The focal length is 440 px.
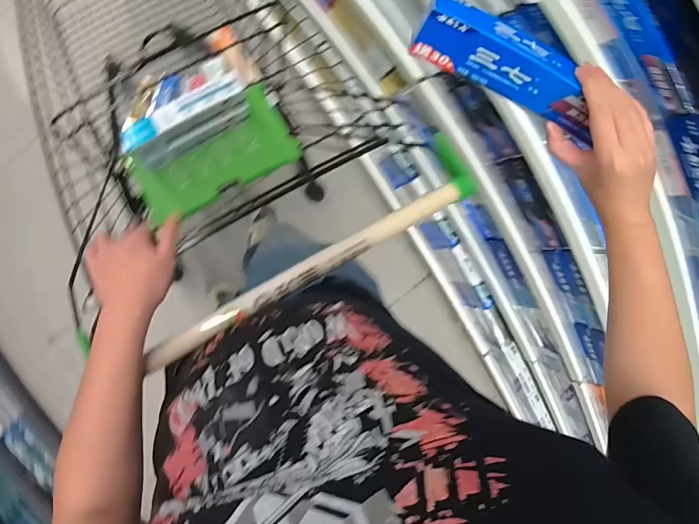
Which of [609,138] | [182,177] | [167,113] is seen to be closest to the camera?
[609,138]

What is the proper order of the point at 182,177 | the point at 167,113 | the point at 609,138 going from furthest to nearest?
the point at 182,177
the point at 167,113
the point at 609,138

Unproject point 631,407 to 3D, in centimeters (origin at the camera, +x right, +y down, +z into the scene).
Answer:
(24.9, 12.4, 30.8)

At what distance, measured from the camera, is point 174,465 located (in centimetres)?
29.8

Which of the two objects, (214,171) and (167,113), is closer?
(167,113)

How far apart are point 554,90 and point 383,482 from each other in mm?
349

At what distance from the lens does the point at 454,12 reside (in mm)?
311

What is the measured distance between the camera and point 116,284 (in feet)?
1.367

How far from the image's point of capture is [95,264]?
449 mm

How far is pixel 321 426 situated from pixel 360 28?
935 millimetres

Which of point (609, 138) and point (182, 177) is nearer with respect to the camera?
point (609, 138)

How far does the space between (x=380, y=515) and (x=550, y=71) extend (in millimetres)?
363

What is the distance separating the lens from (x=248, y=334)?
38.5cm

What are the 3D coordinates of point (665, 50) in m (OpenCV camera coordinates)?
(0.393, -0.266, 0.386)

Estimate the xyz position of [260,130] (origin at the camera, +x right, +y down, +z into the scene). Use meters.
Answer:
(-0.147, -0.220, 0.693)

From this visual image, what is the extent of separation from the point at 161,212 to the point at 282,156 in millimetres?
216

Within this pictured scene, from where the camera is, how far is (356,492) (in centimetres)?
22.3

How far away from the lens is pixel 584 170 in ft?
1.191

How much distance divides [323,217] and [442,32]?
0.993 metres

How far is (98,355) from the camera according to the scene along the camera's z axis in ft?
1.235

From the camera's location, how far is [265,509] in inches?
8.72

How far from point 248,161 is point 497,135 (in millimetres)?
496
